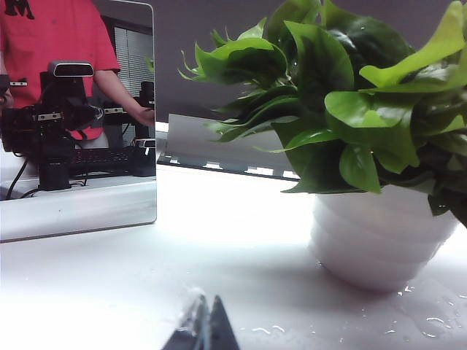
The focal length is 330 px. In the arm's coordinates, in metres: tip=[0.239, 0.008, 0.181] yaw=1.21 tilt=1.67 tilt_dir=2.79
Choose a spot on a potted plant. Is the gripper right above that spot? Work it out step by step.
Potted plant: at (365, 146)
Spot straight below the gripper: below the picture
Offset right in the picture ≈ 0.089 m
Offset up in the picture ≈ 0.132 m
Picture right, in the arm's axes = (cos(yaw), sin(yaw)) = (cos(1.21), sin(1.21)) = (0.353, 0.936)
Picture up, in the arm's axes = (-sin(yaw), cos(yaw)) = (-0.936, 0.353)
Move = offset right * picture right + offset up * picture up = 0.089 * (0.353, 0.936) + 0.132 * (-0.936, 0.353) = (-0.092, 0.130) m
Target = tip + move = (0.239, 0.008) + (-0.092, 0.130) = (0.147, 0.138) m
Distance to move = sqrt((-0.092)^2 + 0.130^2) = 0.159 m
Lined up (within 0.02 m)? 0.159 >= 0.02, so no
